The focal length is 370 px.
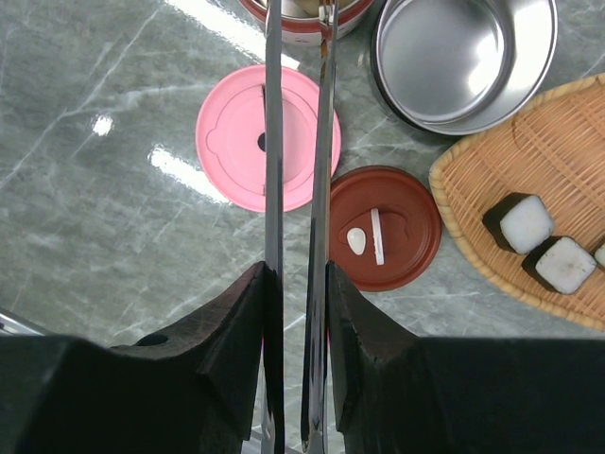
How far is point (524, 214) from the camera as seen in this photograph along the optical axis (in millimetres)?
303

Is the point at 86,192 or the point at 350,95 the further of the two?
the point at 86,192

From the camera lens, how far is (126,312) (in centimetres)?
38.0

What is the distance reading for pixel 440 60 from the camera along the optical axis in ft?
0.974

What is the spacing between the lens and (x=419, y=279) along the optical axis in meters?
0.359

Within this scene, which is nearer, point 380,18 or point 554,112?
point 380,18

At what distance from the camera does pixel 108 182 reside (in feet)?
1.125

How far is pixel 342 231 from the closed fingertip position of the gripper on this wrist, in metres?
0.185

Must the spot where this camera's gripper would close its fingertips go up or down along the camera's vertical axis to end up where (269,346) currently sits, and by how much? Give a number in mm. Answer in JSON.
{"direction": "down", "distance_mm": 23}

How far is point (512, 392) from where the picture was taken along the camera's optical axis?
0.030 metres

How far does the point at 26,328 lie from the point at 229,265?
0.232m

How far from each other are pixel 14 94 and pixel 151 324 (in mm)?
246

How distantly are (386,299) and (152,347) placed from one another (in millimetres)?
320

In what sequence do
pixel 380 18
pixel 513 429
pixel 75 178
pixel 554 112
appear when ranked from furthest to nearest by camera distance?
pixel 75 178 → pixel 554 112 → pixel 380 18 → pixel 513 429

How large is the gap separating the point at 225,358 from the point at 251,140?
0.850 feet

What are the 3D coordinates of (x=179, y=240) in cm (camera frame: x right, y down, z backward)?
(-12.5, 1.5, -35.6)

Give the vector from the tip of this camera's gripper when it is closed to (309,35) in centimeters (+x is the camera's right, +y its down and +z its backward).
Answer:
(0.5, -14.7, -10.1)

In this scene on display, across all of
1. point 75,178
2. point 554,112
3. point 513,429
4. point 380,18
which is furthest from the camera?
point 75,178

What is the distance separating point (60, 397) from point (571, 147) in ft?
1.237

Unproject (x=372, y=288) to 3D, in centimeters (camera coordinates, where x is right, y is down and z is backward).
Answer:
(5.8, 5.9, -34.3)

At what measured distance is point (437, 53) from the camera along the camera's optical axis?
296mm

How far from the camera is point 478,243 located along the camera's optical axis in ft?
1.071

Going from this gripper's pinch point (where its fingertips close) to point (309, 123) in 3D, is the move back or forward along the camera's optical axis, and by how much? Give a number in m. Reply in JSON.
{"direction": "forward", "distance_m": 0.156}

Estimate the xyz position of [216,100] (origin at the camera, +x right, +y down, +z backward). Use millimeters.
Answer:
(-75, -101, -302)

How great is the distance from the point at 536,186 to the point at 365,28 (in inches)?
7.91

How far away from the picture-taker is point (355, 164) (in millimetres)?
331
